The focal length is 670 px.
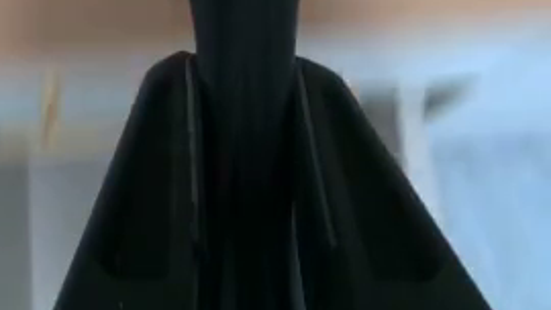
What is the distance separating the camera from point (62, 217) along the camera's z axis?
54.2 cm

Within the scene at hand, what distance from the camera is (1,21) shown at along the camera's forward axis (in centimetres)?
18.3

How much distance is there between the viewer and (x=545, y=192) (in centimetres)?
89.7

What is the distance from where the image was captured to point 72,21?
0.604 ft

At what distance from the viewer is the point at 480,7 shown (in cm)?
18.6
